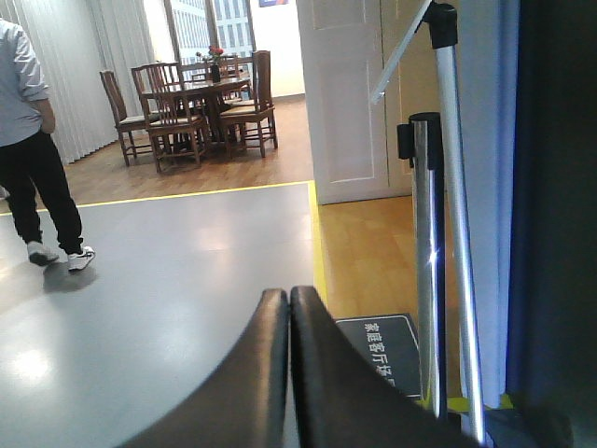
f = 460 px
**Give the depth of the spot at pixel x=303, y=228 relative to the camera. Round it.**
It's 2.62 m away.

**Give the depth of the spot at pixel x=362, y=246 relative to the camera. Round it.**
It's 2.32 m away.

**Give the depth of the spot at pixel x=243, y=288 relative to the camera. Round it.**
It's 2.07 m away.

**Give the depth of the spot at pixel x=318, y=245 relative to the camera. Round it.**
It's 2.38 m away.

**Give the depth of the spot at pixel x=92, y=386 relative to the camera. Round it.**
It's 1.57 m away.

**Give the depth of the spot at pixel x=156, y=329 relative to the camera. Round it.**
It's 1.85 m away.

